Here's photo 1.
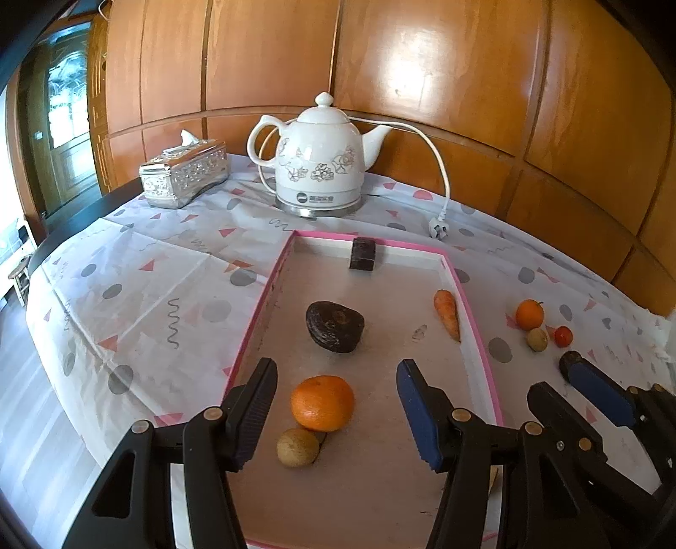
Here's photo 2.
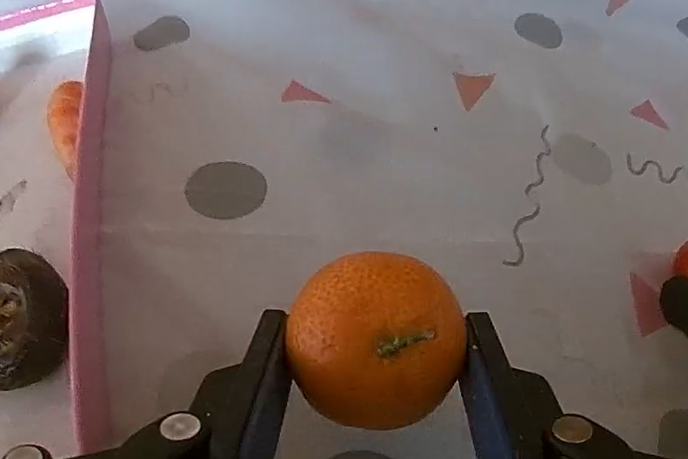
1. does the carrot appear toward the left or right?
left
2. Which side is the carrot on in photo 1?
right
